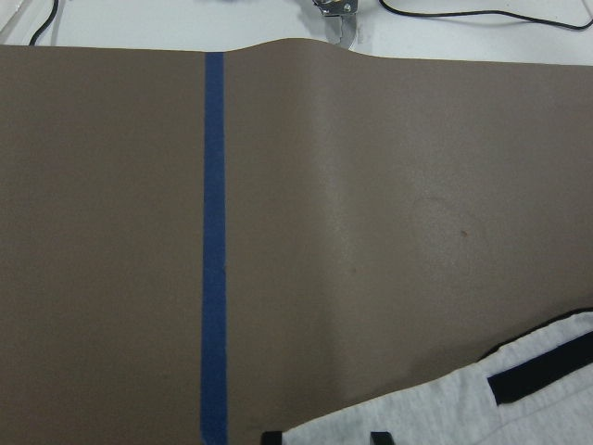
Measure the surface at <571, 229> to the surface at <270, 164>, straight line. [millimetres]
Looks like 159 mm.
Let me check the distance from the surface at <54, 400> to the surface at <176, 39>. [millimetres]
329 mm or so.
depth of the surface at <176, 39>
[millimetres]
391 mm from the camera.
